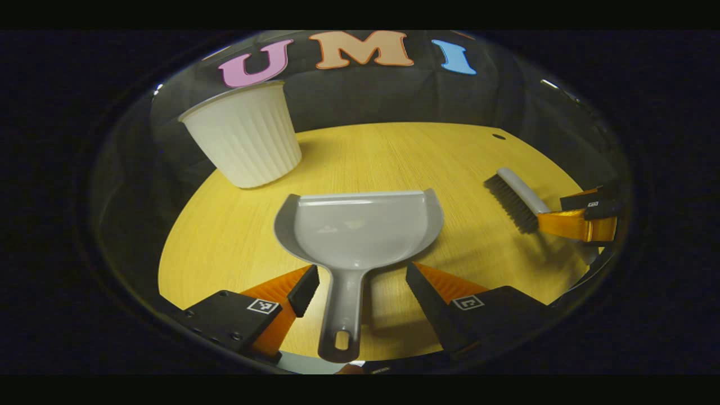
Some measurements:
dist point (x=419, y=318) to point (x=233, y=188)?
(A) 0.43 m (B) 0.23 m (C) 0.12 m
Answer: A
Say the depth of point (x=373, y=329).
(A) 0.12 m (B) 0.06 m (C) 0.08 m (D) 0.04 m
Answer: A
Where along the depth axis is point (x=388, y=304), counting from the camera?
(A) 0.08 m (B) 0.14 m
Answer: B
